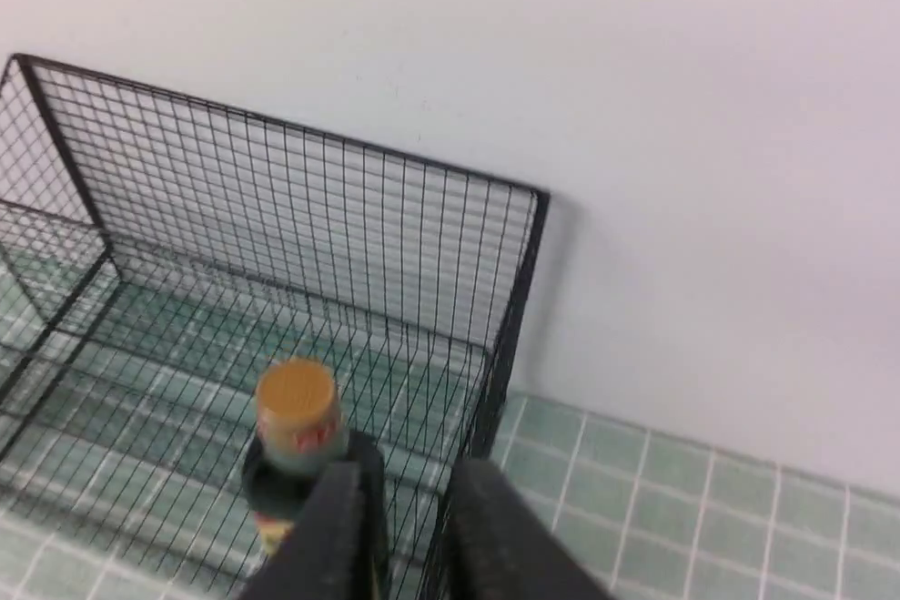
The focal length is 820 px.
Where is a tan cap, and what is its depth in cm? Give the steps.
Location: (296, 385)
Opposite edges: (256, 392), (336, 392)
Apparent size = 336 - 256 = 80 px
Physical size ~ 3.4 cm
Distance from the camera = focal length * physical size / apparent size = 820 * 3.4 / 80 = 34.9 cm
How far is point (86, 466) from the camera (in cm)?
64.5
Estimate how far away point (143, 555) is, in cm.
60.0
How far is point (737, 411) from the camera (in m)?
0.589
